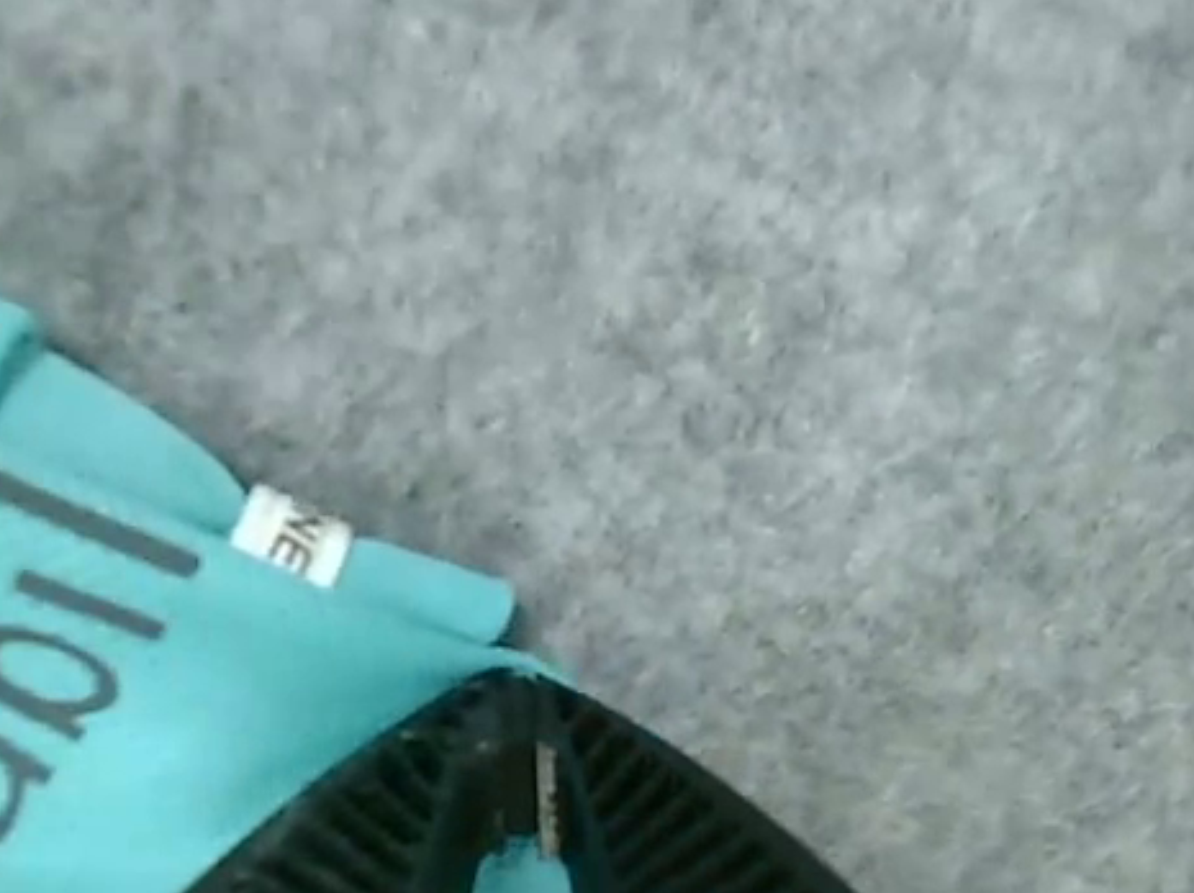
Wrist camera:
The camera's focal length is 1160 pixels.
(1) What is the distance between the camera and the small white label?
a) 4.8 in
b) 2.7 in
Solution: a
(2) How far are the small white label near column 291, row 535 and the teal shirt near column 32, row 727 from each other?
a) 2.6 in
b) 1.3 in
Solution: b
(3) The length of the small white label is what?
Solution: 0.4 in
